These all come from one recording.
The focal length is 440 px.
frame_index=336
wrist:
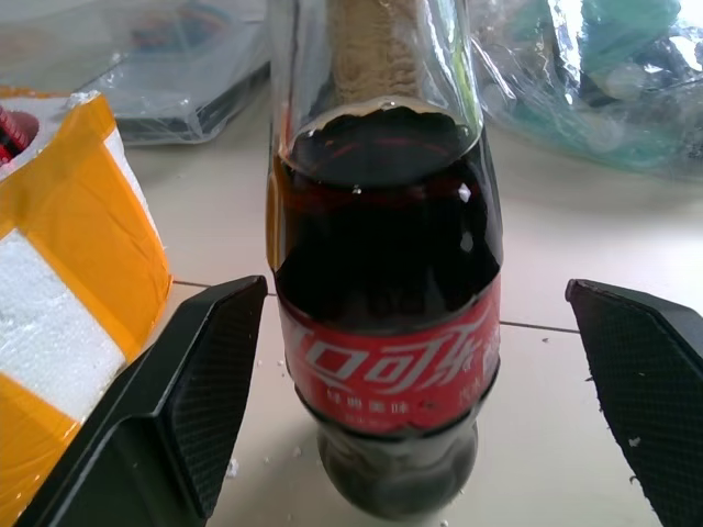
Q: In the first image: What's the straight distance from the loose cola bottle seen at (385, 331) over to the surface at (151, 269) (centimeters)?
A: 15.9 cm
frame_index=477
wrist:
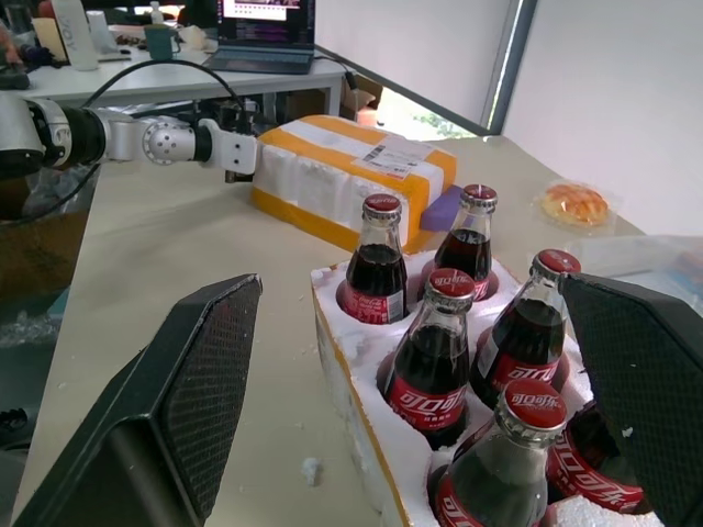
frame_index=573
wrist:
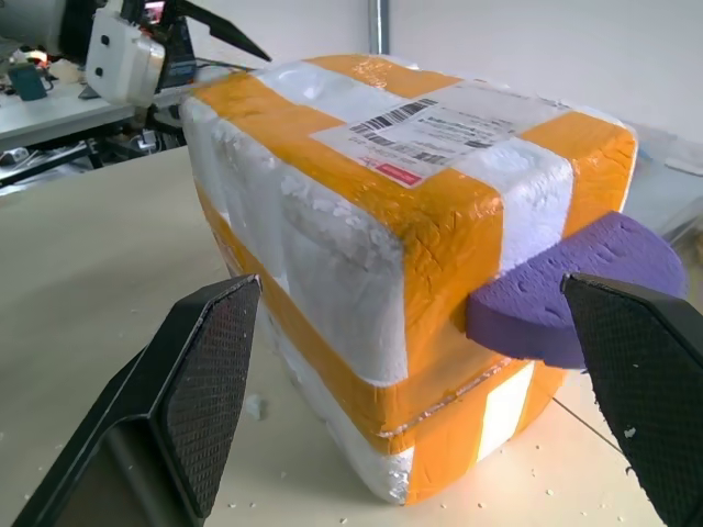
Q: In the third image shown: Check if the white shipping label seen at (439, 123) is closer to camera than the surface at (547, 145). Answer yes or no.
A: no
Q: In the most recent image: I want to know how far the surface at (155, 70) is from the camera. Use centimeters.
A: 26.9 cm
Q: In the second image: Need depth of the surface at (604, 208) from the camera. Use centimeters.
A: 65.5 cm
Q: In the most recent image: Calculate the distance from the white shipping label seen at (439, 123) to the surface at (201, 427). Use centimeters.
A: 14.8 cm
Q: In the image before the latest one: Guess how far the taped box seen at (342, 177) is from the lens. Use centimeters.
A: 53.4 cm
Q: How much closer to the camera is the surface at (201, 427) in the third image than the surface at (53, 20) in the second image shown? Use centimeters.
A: 124.4 cm
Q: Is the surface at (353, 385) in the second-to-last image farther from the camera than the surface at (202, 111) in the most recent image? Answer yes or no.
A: yes
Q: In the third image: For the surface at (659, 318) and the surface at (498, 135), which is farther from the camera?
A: the surface at (498, 135)
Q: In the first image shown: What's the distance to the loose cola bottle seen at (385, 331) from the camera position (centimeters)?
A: 7.6 cm
